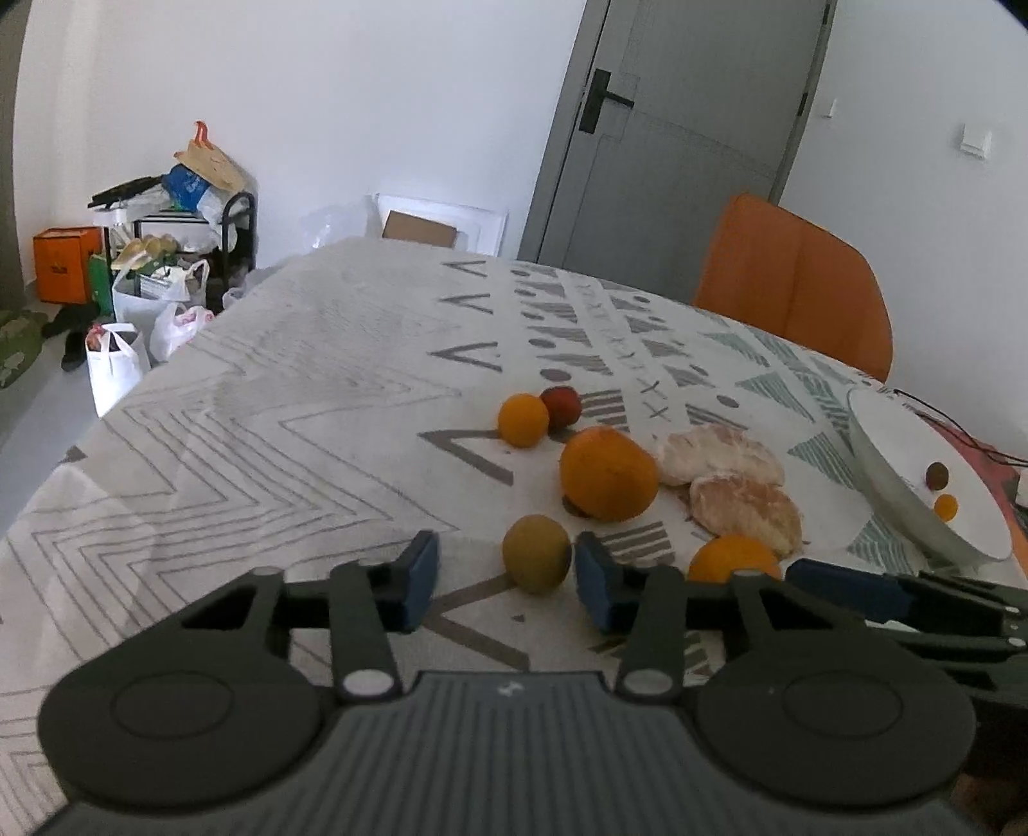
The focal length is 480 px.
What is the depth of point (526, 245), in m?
1.59
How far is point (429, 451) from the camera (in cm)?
20.9
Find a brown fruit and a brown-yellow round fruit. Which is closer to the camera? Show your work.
Brown fruit: pixel (562, 402), depth ≈ 23.8 cm
Brown-yellow round fruit: pixel (537, 546), depth ≈ 15.8 cm
Compare the depths: 15.8 < 23.8
Closer: brown-yellow round fruit
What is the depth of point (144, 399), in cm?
18.8
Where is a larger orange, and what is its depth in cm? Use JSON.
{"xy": [730, 552], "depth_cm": 16.4}
